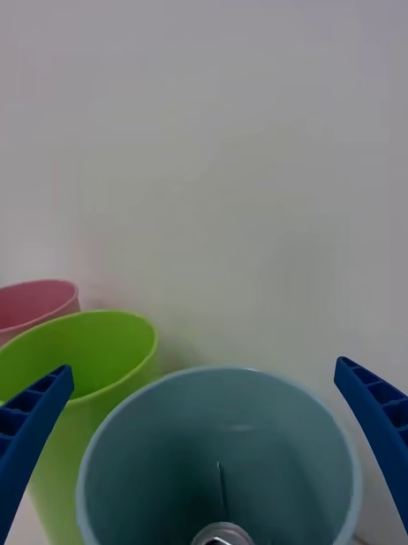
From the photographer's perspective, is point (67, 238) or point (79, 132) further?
point (67, 238)

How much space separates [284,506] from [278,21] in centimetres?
36.9

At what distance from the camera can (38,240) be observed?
587 millimetres

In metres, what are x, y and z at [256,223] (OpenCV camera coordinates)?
(0.047, -0.043, 0.310)

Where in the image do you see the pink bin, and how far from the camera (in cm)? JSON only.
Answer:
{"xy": [30, 306], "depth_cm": 53.7}

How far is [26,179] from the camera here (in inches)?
21.58

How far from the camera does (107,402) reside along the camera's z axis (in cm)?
27.7

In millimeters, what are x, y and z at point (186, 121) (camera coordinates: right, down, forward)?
(-16, -141, 323)

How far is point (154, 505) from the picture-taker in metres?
0.279

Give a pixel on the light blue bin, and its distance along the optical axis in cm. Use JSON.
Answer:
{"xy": [219, 457], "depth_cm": 29.8}

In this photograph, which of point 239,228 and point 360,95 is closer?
point 360,95

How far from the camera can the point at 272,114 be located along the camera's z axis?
0.270 m

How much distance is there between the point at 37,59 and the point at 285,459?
1.718 ft

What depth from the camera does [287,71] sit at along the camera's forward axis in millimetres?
253

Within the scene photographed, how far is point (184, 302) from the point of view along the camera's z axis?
1.331 feet

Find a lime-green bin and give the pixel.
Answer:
(78, 367)

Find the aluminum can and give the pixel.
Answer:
(222, 543)

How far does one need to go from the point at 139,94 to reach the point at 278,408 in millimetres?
320

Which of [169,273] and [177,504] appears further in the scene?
[169,273]

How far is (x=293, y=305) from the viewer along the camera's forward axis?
312 mm

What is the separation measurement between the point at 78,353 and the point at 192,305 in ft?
0.505
